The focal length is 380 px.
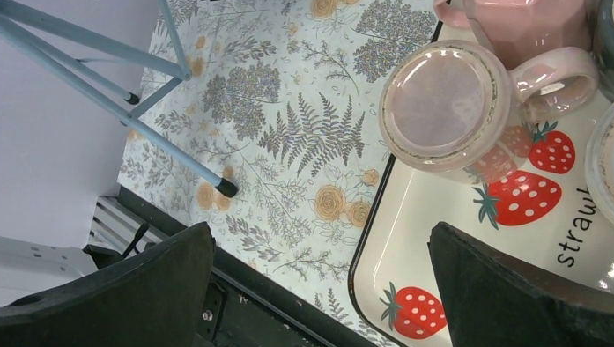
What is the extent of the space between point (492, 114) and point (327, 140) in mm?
230

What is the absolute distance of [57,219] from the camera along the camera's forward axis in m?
0.709

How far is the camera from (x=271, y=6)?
511 mm

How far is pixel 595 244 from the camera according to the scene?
267 millimetres

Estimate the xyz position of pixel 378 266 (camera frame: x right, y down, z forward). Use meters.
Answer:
(0.070, 0.091, 0.370)

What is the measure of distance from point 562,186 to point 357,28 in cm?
26.1

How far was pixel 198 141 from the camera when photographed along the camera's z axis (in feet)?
1.891

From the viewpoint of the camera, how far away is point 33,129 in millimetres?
641

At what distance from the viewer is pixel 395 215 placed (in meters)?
0.364

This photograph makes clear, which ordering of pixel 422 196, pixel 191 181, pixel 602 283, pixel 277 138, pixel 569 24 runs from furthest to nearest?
pixel 191 181, pixel 277 138, pixel 422 196, pixel 602 283, pixel 569 24

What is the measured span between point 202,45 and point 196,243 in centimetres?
53.0

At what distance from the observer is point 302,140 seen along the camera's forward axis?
0.452 metres

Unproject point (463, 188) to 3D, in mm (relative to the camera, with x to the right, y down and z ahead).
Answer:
(138, 14, 329)

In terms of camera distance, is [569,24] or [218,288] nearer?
[569,24]

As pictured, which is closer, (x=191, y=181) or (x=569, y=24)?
(x=569, y=24)

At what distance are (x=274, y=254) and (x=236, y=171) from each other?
0.128m

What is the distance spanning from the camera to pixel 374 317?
1.170 ft

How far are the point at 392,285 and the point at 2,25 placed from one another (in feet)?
1.495

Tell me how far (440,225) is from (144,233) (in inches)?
22.86

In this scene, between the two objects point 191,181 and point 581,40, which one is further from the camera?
point 191,181

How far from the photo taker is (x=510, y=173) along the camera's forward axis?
0.301 m

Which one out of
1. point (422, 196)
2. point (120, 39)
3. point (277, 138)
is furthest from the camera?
point (120, 39)

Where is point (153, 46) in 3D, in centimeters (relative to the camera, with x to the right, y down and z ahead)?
(-27.1, -22.5, 68.8)
